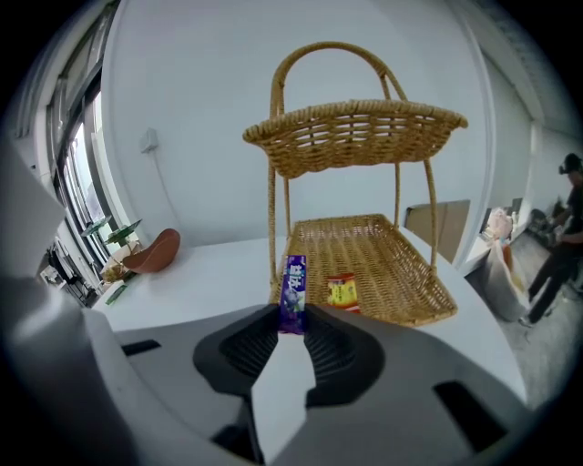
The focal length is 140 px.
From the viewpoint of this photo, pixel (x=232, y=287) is 10.5 inches away.
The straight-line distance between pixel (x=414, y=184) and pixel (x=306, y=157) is 26.6 inches.
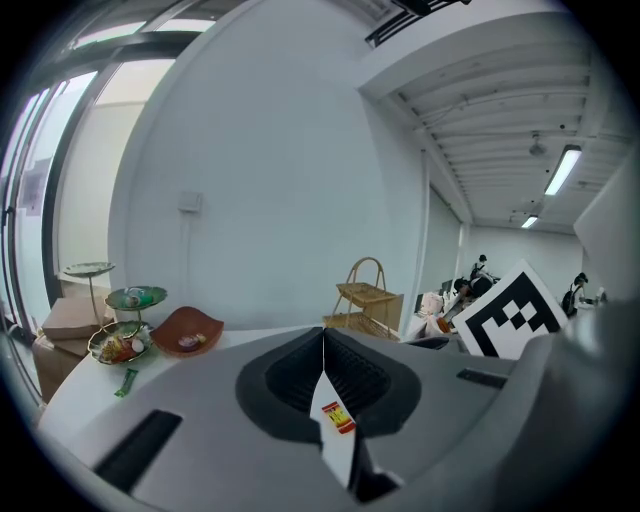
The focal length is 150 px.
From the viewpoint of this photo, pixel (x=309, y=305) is 32.3 inches away.
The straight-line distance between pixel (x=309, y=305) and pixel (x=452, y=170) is 113.4 inches.
